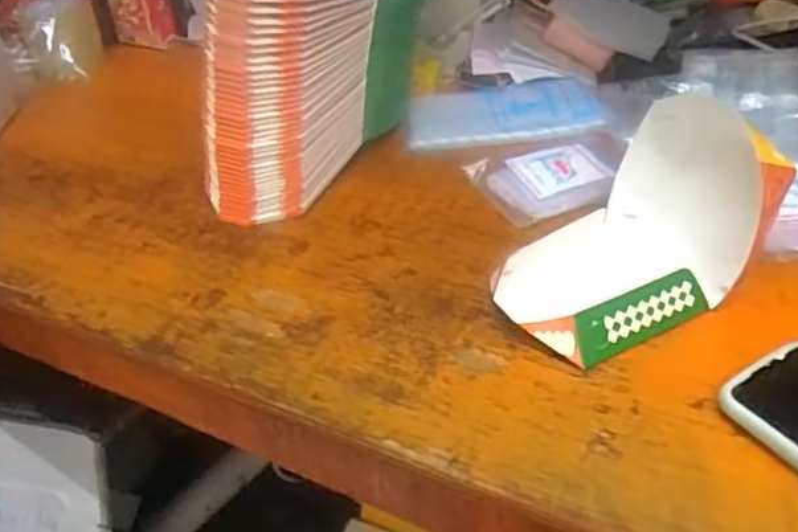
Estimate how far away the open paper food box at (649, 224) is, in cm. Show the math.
Edges: (753, 127), (547, 347)
Physical span ≈ 20.5 cm
Span in the image = √((753 − 547)² + (347 − 127)²) = 301 px
Focal length ≈ 740 px
Distance from the camera = focal length × physical span / span in the image = 740 × 20.5 / 301 = 50.4 cm
